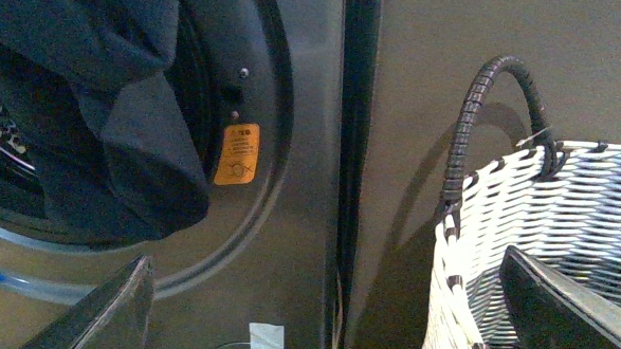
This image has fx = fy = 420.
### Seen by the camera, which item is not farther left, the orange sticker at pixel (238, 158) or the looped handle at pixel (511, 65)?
the looped handle

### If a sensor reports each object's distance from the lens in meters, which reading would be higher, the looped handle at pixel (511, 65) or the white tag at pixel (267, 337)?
the white tag

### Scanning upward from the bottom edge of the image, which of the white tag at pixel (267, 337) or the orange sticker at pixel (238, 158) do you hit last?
the orange sticker

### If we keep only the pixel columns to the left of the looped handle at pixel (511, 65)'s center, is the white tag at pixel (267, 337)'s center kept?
yes

